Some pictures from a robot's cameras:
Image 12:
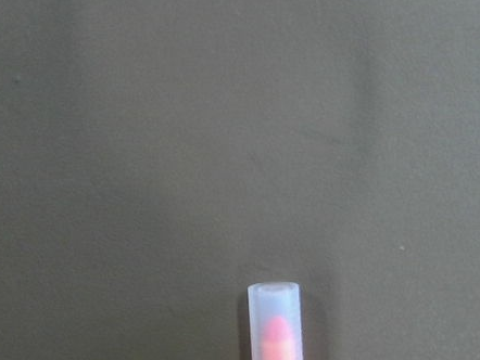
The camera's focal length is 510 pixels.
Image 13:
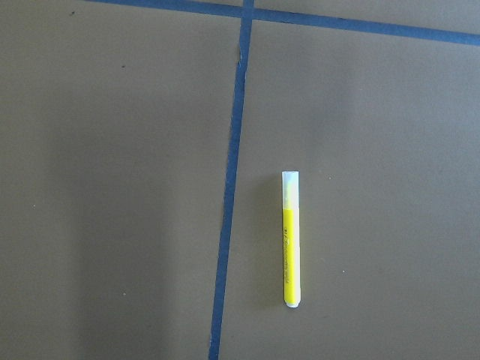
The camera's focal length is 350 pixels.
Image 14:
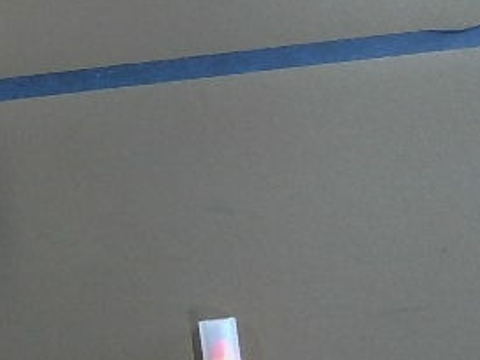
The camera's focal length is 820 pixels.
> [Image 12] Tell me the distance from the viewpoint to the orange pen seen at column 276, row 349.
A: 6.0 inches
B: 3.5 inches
A
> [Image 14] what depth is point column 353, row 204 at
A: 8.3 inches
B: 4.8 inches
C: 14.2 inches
C
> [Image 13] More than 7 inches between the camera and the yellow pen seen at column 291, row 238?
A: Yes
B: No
A
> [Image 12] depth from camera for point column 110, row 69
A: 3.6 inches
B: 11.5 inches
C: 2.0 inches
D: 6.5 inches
D
